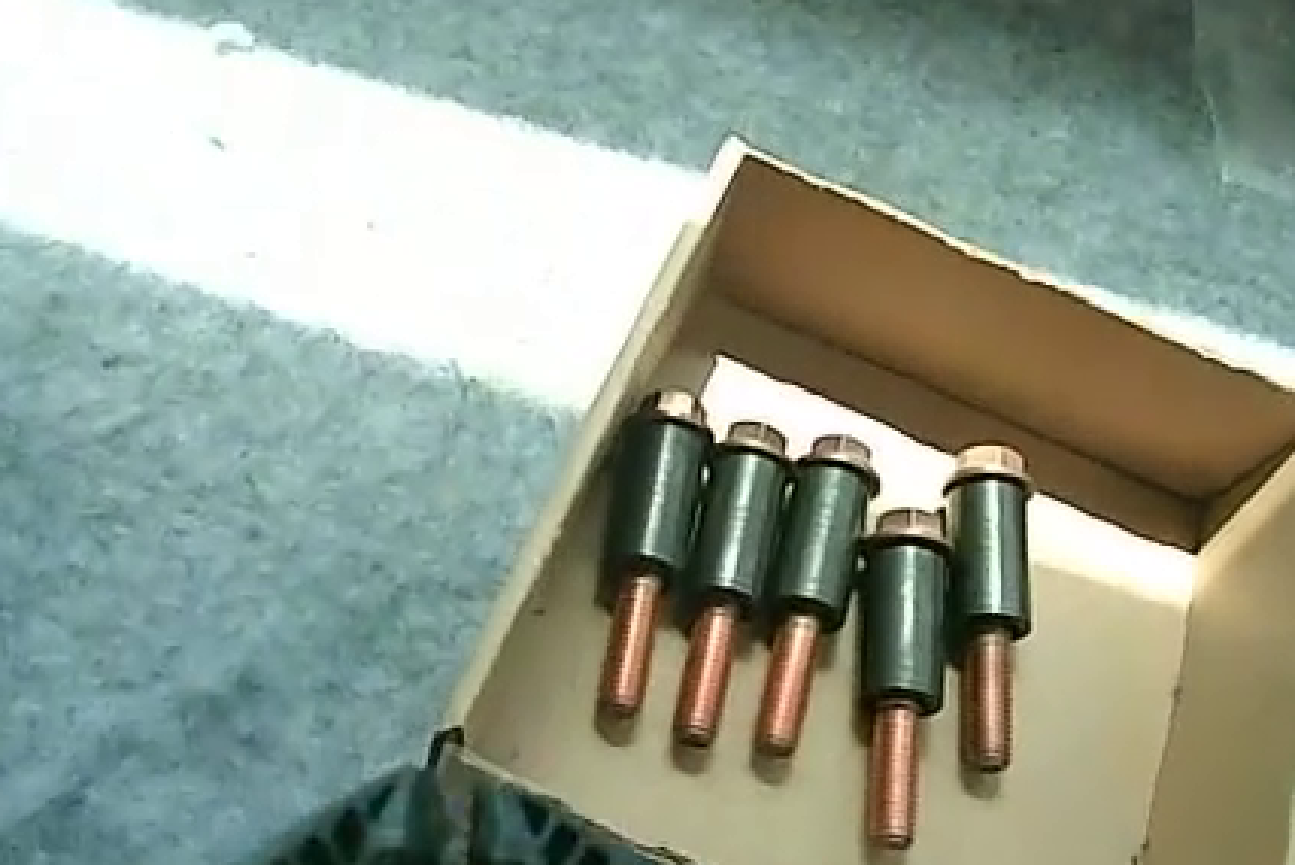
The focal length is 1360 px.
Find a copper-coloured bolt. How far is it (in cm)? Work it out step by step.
Pixel: (702, 678)
Edge pixels: (688, 745), (761, 422)
Size in the image = sqrt((761 - 688)^2 + (745 - 422)^2) = 331 px
Actual size ≈ 7.4 cm
Depth = focal length * actual size / size in the image = 1360 * 7.4 / 331 = 30.4 cm
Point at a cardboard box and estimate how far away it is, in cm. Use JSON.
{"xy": [968, 326], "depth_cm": 31.9}
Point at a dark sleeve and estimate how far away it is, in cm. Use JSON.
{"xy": [732, 523], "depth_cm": 29.6}
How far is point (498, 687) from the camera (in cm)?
28.0
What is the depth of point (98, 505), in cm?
29.3
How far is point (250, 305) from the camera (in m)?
0.32
